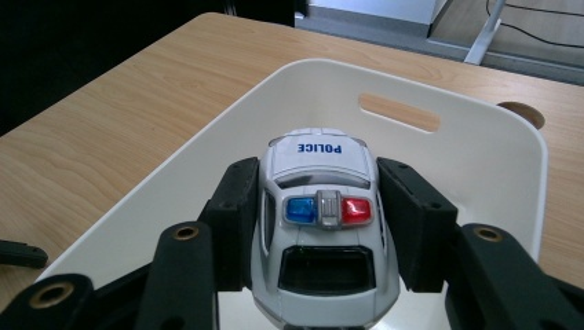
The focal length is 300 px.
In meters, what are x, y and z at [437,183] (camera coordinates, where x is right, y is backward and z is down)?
(0.131, -0.268, 0.017)

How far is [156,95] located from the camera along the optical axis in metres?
0.41

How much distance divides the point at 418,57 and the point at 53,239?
0.48 m

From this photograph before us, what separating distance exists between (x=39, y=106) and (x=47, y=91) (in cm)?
6.0

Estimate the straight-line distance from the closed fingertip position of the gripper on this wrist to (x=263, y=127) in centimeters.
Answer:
16.1

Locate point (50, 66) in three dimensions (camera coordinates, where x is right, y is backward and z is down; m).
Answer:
(-0.822, -1.013, -0.334)

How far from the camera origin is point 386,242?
80 millimetres

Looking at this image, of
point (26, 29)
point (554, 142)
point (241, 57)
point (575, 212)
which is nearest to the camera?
point (575, 212)

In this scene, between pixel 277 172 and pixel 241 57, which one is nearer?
pixel 277 172

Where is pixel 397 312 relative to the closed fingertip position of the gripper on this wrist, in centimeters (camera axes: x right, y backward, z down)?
(6.6, -9.8, 9.9)

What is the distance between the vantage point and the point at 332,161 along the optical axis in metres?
0.09

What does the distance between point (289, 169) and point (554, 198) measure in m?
0.29

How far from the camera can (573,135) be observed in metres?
0.30

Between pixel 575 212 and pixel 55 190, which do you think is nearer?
pixel 575 212

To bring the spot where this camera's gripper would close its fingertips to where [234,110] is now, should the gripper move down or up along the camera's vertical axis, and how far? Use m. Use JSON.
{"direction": "up", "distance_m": 0.048}

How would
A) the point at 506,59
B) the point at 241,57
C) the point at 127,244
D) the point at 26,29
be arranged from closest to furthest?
the point at 127,244 → the point at 241,57 → the point at 26,29 → the point at 506,59

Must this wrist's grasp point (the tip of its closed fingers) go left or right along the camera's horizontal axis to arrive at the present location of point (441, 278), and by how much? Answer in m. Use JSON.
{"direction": "right", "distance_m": 0.029}

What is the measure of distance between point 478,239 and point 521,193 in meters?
0.15

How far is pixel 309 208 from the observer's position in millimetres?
77

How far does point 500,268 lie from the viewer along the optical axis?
0.06 m

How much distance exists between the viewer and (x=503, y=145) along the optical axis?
0.21m

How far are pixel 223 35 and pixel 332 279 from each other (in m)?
0.53

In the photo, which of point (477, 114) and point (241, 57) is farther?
point (241, 57)

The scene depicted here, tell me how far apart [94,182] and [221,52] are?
0.27 metres

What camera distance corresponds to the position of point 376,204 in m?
0.08

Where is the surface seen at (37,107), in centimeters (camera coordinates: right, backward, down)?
(-88.4, -103.5, -19.8)

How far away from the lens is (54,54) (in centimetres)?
100.8
